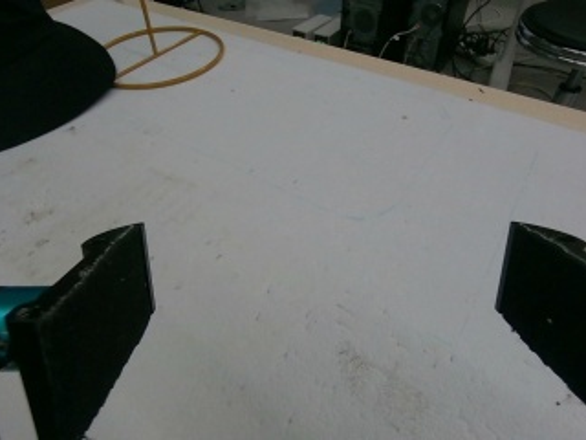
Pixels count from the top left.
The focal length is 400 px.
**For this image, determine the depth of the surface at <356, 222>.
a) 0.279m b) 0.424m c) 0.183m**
a)

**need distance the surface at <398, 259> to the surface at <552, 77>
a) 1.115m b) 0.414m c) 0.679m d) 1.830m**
d)

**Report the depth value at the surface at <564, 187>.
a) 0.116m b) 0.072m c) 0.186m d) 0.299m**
d)

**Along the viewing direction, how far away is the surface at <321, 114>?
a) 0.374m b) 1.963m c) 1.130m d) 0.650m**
a)

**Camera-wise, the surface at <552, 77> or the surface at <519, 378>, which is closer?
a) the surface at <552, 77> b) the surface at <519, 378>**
b)

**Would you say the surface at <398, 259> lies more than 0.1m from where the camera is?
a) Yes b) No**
a)

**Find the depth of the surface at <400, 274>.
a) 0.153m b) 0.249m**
b)

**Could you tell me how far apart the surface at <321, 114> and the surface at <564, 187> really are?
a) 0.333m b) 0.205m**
b)

